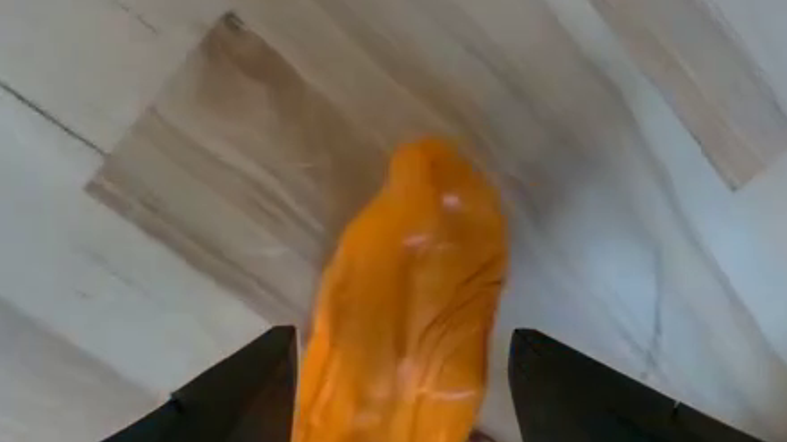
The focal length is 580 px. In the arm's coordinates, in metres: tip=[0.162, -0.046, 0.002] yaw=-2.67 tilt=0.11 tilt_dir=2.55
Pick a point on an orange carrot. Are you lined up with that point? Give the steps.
Orange carrot: at (401, 374)
Where the gripper would land: (414, 356)
Error right in the image ~ -0.003 m
Error up in the image ~ -0.003 m
Image right, in the arm's axes = (cos(yaw), sin(yaw)) = (cos(-2.67), sin(-2.67)) = (-0.891, -0.454)
Image up, in the arm's axes = (-sin(yaw), cos(yaw)) = (0.454, -0.891)
Move = error right * image right + error up * image up = -0.003 * (-0.891, -0.454) + (-0.003) * (0.454, -0.891) = (0.001, 0.004) m
Target = tip + move = (0.162, -0.046) + (0.001, 0.004) = (0.163, -0.042) m
Length of the move = sqrt(0.001**2 + 0.004**2) = 0.004 m
Lined up (within 0.02 m)? 0.004 < 0.02, so yes
